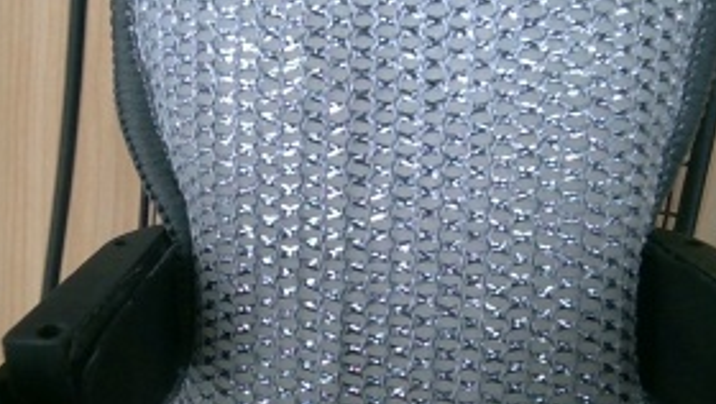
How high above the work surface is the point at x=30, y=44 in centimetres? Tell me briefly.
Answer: Its height is 0.0 cm.
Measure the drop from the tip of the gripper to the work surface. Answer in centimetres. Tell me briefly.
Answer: The drop is 11.1 cm.
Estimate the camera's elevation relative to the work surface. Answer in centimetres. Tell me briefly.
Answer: The camera is at 21.8 cm.
